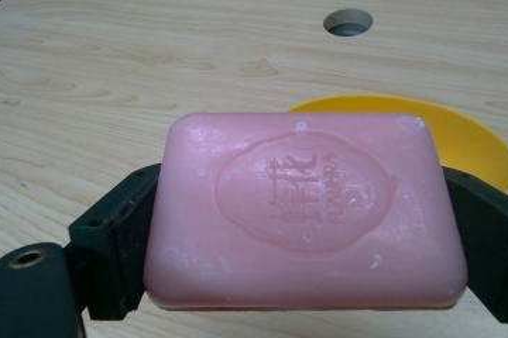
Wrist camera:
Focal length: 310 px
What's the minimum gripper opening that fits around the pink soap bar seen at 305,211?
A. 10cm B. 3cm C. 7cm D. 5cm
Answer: D
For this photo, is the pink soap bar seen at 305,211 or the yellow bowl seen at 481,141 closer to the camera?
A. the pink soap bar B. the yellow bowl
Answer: A
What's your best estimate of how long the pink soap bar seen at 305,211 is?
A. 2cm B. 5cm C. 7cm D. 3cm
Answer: C
